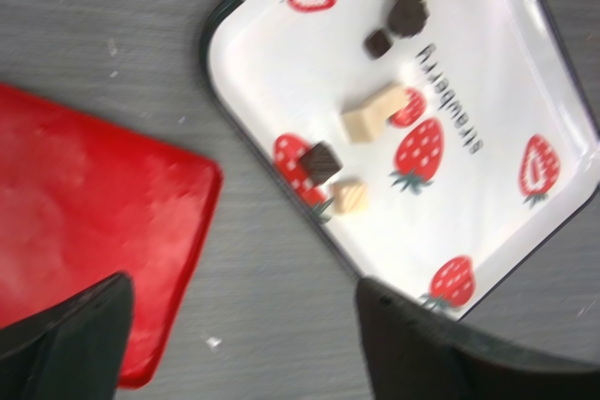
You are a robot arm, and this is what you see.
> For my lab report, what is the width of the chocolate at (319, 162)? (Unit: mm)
26 millimeters.
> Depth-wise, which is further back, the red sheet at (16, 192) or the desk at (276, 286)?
The desk.
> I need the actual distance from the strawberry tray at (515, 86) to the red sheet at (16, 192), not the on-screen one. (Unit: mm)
424 millimeters.
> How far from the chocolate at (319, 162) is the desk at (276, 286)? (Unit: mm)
114 millimeters.
